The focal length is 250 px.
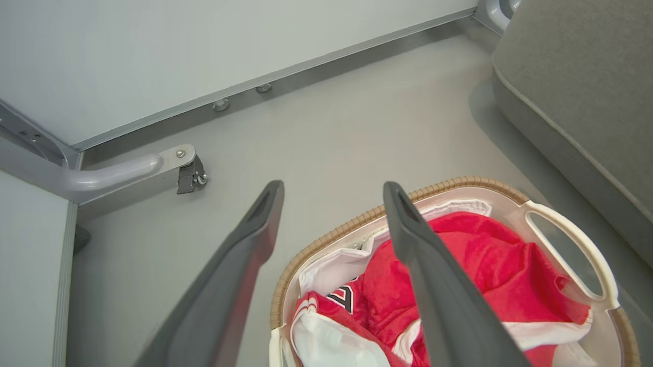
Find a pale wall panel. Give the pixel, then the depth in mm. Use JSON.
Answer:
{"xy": [204, 51], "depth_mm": 427}

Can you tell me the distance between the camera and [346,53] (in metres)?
0.551

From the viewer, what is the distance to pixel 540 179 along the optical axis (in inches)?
17.17

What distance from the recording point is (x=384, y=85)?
1.904 feet

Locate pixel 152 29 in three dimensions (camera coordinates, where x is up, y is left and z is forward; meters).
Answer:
(0.223, 0.271, 0.370)

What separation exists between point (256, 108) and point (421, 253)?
0.566 meters

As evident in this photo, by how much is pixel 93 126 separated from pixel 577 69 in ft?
2.506

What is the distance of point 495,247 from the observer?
0.262 metres

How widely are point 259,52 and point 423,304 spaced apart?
50.7 cm

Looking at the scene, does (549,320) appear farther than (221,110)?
No

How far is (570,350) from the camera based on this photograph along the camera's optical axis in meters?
0.231

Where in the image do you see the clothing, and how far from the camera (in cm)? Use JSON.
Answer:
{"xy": [479, 265], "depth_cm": 25.0}

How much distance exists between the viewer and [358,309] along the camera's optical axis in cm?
26.3

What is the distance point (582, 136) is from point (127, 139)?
0.837 meters

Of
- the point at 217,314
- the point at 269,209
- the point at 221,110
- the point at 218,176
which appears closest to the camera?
the point at 217,314

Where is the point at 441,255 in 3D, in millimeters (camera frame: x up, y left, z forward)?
(-23, -33, 71)

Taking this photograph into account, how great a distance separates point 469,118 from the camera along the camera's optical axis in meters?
0.516

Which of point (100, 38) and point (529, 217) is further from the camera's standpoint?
point (100, 38)

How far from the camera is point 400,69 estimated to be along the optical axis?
605 mm
